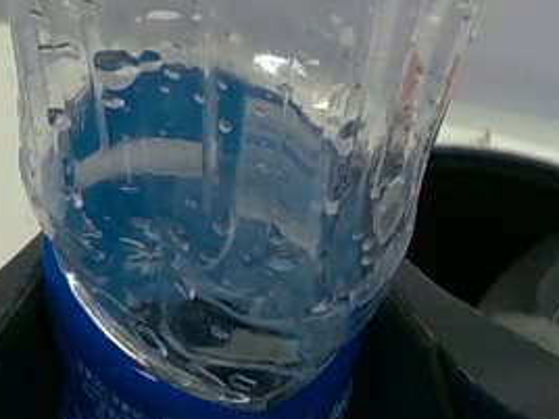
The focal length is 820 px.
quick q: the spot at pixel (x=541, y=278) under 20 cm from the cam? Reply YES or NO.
NO
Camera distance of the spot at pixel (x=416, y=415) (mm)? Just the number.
103
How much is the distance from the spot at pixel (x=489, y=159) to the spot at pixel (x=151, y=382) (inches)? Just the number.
7.6
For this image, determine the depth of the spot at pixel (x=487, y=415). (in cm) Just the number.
7.7
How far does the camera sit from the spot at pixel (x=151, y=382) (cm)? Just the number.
10.4
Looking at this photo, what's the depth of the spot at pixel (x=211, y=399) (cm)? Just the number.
10.4
